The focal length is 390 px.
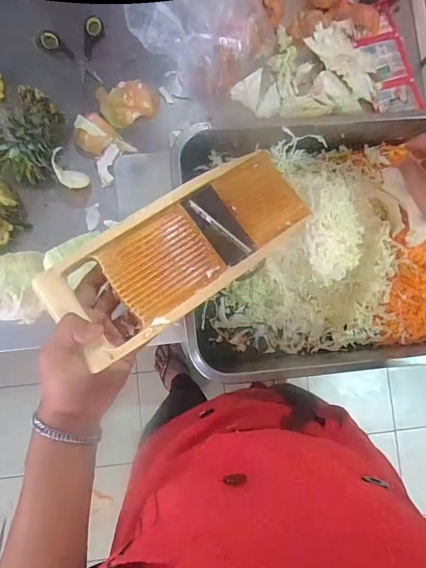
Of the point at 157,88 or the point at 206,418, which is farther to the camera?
the point at 157,88

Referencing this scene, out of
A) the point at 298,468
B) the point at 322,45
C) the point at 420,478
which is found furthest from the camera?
the point at 420,478

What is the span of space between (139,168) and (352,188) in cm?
30.3

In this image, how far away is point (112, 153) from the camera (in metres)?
0.58

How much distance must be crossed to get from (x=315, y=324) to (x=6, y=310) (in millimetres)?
415

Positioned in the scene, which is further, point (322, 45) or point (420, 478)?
point (420, 478)

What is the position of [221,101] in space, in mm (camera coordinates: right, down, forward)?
(12, -270, 583)

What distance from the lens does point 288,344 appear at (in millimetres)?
566

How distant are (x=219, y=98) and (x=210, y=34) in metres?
0.08

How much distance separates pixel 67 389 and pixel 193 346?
0.18m

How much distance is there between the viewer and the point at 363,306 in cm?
56.2

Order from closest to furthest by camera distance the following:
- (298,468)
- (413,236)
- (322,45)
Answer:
(298,468) → (413,236) → (322,45)

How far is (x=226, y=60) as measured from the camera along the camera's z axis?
545mm

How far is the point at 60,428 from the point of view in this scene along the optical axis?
354mm

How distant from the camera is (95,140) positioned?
57.2 centimetres

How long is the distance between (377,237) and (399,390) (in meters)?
1.05

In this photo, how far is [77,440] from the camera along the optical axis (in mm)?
364

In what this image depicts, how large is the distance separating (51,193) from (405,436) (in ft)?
4.55

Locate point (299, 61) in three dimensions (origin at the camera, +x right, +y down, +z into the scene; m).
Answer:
(0.133, -0.341, 0.603)

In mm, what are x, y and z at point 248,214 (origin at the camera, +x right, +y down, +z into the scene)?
(37, -73, 410)

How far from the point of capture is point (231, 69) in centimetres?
55.6

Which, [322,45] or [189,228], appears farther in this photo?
[322,45]

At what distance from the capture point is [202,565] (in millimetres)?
239
